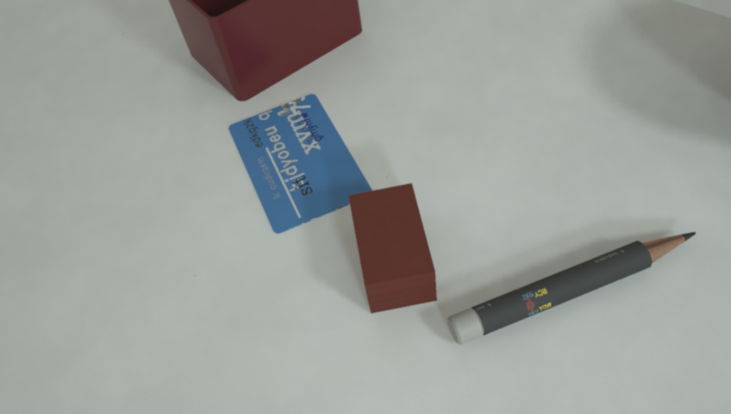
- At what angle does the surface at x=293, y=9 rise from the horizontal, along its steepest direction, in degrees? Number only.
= 90
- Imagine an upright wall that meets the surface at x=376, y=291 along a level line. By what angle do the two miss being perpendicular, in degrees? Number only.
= 90
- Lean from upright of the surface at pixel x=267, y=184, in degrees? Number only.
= 90
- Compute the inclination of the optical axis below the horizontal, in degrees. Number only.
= 52
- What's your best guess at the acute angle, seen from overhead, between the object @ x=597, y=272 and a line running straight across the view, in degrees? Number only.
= 21
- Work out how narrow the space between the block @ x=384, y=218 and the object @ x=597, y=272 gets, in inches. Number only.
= 0.5
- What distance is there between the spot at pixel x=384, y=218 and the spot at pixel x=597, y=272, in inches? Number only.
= 3.7
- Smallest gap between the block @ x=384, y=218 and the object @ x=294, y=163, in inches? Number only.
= 0.5
